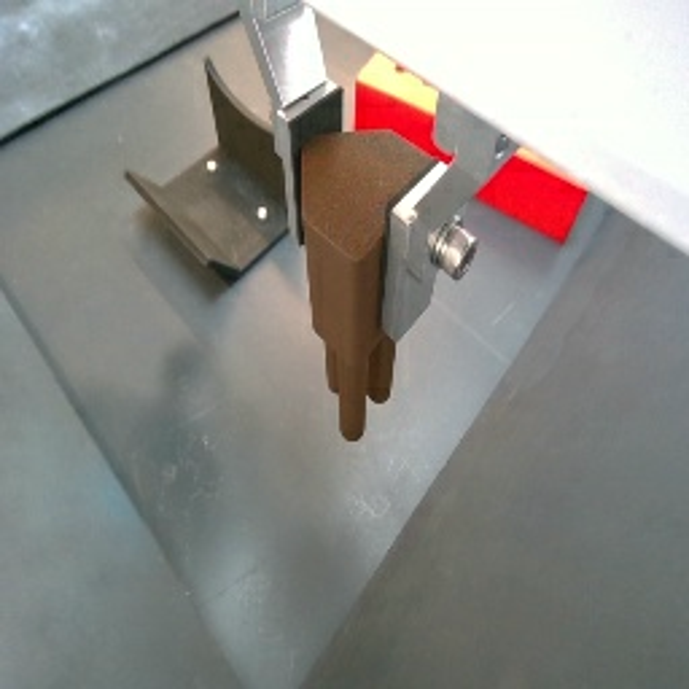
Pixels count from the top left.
Camera distance of the spot at pixel (213,162)?
(A) 418 millimeters (B) 222 millimeters
Answer: (A)
Camera distance of the spot at pixel (641,95)?
(A) 37 millimeters (B) 84 millimeters (C) 56 millimeters (D) 126 millimeters
Answer: (C)
Camera distance of the spot at pixel (195,71)?
(A) 510 millimeters (B) 1308 millimeters (C) 2095 millimeters (D) 817 millimeters
Answer: (A)
Camera distance of the spot at pixel (189,644)?
(A) 227 millimeters (B) 120 millimeters (C) 63 millimeters (D) 33 millimeters
Answer: (A)
Camera distance of the spot at pixel (308,421)?
(A) 466 millimeters (B) 308 millimeters
Answer: (B)
Camera distance of the spot at pixel (386,633)?
(A) 325 millimeters (B) 487 millimeters (C) 145 millimeters (D) 217 millimeters
Answer: (D)
